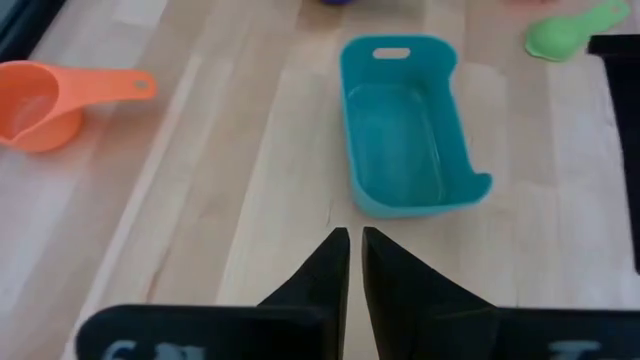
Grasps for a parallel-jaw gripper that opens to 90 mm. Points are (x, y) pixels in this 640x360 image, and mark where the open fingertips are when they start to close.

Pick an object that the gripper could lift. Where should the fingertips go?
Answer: [[326, 135], [357, 133]]

